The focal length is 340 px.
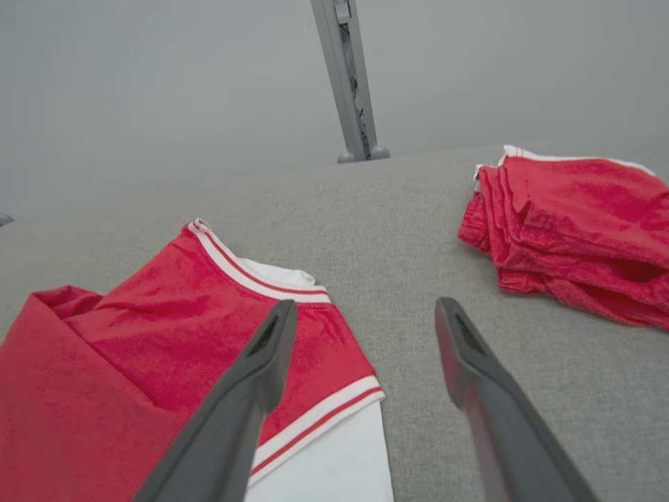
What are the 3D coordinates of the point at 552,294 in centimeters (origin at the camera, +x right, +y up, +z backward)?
(14.9, -2.9, -22.2)

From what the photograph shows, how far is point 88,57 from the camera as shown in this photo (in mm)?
665

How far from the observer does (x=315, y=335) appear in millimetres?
238

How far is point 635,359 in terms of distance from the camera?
189 millimetres

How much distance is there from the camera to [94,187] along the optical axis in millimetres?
874

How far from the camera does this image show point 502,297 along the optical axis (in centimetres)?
23.9

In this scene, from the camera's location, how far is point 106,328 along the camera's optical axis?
0.236 metres

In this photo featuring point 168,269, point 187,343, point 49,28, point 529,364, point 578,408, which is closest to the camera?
point 578,408

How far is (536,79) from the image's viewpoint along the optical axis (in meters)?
0.596

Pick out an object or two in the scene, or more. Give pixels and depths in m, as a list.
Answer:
- garment (124, 362): 0.218 m

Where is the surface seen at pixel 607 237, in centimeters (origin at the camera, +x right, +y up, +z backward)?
(16.3, 0.9, -19.3)

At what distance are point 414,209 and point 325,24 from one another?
430mm

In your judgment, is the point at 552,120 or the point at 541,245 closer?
the point at 541,245

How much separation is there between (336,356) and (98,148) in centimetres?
82.2

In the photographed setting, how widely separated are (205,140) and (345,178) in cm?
46.1

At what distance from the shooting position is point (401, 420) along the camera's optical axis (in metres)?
0.196

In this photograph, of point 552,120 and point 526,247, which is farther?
point 552,120

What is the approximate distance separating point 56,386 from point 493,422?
10.00 inches
